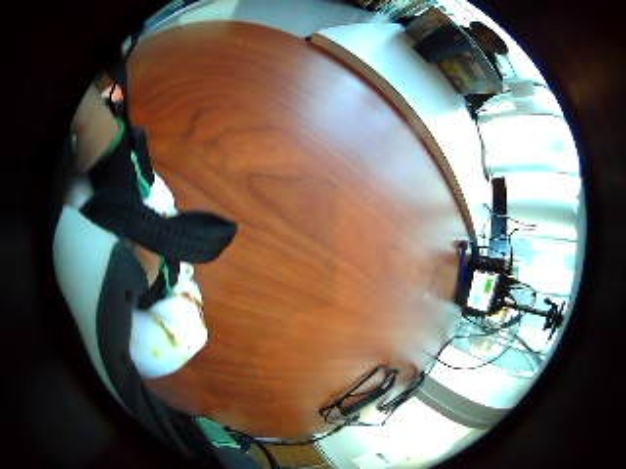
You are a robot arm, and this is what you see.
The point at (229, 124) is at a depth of 85 mm.
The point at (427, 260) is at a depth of 184 mm.
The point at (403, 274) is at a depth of 167 mm.
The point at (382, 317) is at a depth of 166 mm.
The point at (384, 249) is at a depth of 146 mm.
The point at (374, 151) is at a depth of 125 mm.
